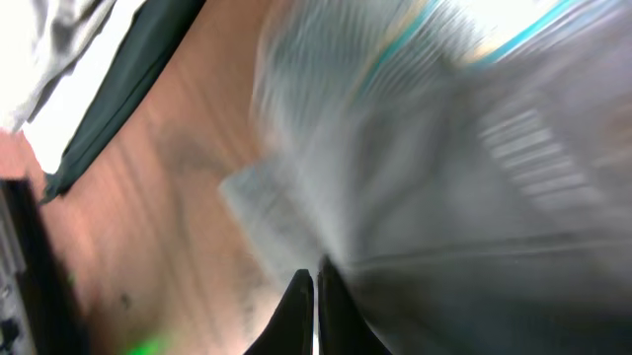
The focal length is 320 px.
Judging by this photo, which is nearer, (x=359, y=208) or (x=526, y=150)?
(x=526, y=150)

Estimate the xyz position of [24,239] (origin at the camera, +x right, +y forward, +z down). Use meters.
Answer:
(-0.249, 0.274, 0.055)

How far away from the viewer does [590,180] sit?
0.332 ft

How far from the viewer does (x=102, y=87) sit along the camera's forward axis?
0.24 metres

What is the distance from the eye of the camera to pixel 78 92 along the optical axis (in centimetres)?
24.9

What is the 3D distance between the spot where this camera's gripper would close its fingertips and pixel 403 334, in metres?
0.06

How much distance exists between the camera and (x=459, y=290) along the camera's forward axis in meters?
0.12

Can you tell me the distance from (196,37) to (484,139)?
0.17 meters

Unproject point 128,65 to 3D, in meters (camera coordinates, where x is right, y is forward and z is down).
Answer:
(-0.127, 0.219, -0.076)

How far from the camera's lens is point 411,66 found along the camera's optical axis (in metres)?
0.13

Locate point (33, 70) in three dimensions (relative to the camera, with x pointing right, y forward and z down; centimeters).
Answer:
(-22.2, 25.1, -8.4)

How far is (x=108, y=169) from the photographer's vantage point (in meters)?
0.24

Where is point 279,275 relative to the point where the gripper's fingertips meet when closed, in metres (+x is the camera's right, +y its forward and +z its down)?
(-0.016, 0.063, 0.014)

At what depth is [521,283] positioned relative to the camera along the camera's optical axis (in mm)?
110

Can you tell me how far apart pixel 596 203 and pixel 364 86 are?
9.2 cm

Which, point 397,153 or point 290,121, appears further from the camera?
point 290,121

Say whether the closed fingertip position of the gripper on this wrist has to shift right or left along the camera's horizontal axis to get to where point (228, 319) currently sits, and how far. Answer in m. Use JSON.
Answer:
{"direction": "left", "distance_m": 0.046}

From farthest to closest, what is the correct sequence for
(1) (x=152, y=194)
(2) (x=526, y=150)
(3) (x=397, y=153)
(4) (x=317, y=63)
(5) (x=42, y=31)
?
(5) (x=42, y=31) > (1) (x=152, y=194) > (4) (x=317, y=63) > (3) (x=397, y=153) > (2) (x=526, y=150)

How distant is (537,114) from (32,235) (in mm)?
374

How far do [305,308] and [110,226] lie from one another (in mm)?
220

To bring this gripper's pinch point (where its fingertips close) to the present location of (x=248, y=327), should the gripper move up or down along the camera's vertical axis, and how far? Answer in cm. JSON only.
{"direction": "down", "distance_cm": 4.4}

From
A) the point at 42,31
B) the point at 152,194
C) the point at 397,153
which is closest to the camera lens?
the point at 397,153

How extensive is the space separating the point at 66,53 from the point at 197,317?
0.22 meters

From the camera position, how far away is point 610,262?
0.322 ft

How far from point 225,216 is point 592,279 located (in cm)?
15.7

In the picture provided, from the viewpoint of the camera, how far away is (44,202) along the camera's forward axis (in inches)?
11.27

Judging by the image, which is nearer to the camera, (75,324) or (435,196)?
(435,196)
